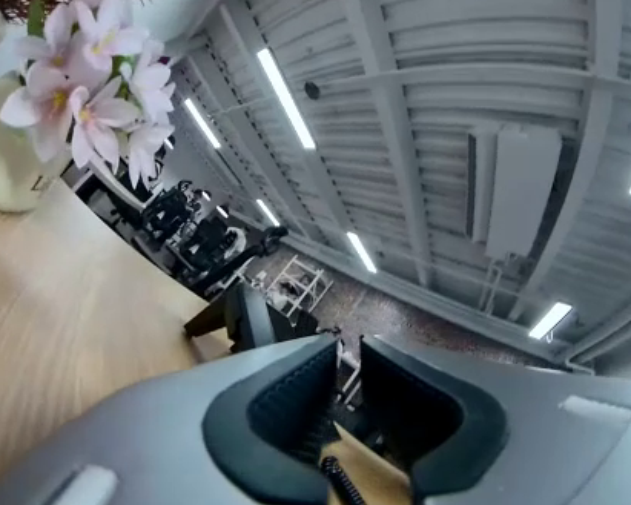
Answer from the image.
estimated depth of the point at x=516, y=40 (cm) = 83
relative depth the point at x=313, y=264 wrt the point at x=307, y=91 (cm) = 358
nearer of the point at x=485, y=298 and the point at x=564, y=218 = point at x=564, y=218
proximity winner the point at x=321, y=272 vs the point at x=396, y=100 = point at x=396, y=100
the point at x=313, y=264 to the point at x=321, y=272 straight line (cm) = 31
